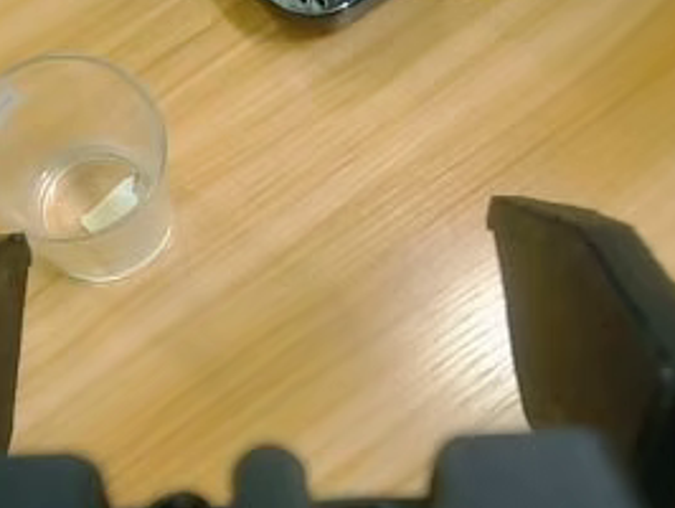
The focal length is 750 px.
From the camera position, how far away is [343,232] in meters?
0.35

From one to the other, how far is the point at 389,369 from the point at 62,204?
0.17 metres

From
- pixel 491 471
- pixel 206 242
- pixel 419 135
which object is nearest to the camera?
pixel 491 471

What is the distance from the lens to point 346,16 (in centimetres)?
36.3

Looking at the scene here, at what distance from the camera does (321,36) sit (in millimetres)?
374

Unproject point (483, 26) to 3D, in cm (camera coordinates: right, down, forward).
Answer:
(7.0, -11.1, 38.8)

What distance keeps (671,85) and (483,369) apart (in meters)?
0.17

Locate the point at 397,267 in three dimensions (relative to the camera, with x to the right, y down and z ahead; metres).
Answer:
(0.027, 0.007, 0.352)

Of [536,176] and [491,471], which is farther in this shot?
[536,176]

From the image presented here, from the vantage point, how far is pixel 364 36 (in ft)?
1.24

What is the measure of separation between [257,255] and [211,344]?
0.05 m

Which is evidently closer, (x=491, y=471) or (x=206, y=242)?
(x=491, y=471)

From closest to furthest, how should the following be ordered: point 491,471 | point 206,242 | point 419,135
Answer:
point 491,471, point 206,242, point 419,135

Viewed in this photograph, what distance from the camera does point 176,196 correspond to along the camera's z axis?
13.59 inches

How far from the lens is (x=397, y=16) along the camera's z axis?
0.38m

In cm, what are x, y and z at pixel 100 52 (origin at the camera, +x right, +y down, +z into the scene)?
(-11.4, -9.7, 35.6)

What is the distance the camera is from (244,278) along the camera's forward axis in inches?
13.40

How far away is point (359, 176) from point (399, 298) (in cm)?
6.1

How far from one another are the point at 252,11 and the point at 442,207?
0.13 meters

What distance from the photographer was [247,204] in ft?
1.14

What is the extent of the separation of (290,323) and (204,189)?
2.93 inches

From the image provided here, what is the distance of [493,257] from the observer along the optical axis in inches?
14.15
